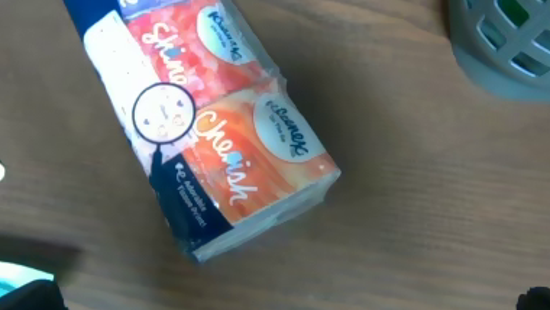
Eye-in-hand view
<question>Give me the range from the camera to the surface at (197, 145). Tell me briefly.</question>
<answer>Depth: 7.8 inches.</answer>
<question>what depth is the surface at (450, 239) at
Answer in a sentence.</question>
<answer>It's about 10.0 inches away.</answer>
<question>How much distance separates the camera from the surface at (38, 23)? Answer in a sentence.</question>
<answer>It's 10.7 inches away.</answer>
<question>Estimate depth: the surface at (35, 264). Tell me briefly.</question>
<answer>About 9.2 inches from the camera.</answer>
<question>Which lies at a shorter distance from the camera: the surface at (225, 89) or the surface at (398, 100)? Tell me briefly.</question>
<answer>The surface at (225, 89), it seems.</answer>
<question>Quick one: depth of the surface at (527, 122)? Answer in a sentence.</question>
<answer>The surface at (527, 122) sits about 11.0 inches away.</answer>
